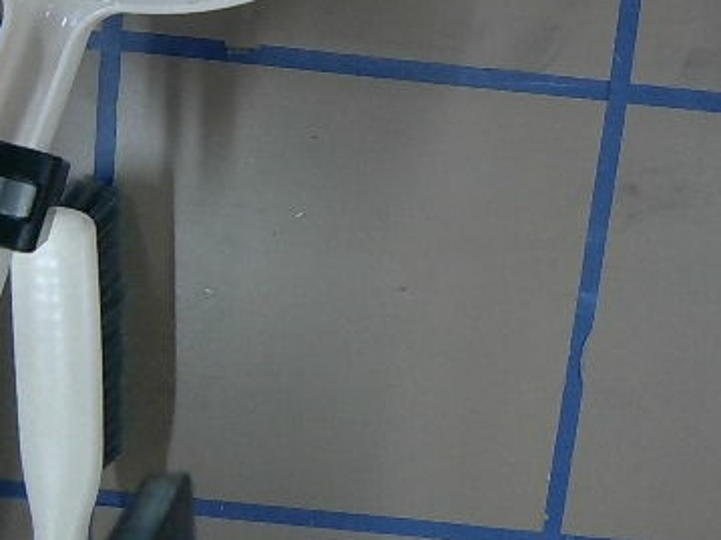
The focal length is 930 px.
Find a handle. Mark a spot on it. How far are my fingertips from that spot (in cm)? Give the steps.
Where the fingertips would meet: at (476, 499), depth ≈ 16.0 cm
Handle: at (55, 278), depth ≈ 40.7 cm
Ahead = object depth - fingertip depth = 40.7 - 16.0 = 24.7 cm
Right of the fingertips ≈ -16.8 cm
Down from the fingertips ≈ -0.4 cm
Distance = √(ahead² + right² + down²) = √(24.7² + (-16.8)² + (-0.4)²) = 29.9 cm
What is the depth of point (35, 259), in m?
0.406
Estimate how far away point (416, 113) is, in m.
0.450
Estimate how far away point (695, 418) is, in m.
0.477
